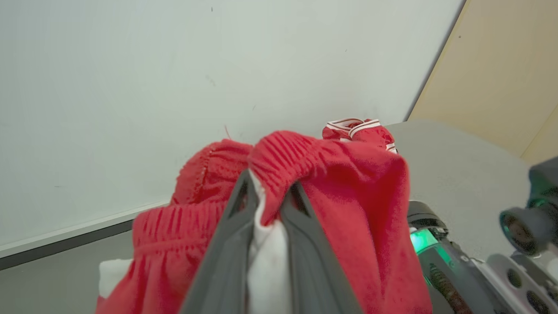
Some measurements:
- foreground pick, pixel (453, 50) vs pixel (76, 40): pixel (76, 40)
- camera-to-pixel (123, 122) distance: 59.0 centimetres
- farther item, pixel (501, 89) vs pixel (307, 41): pixel (501, 89)
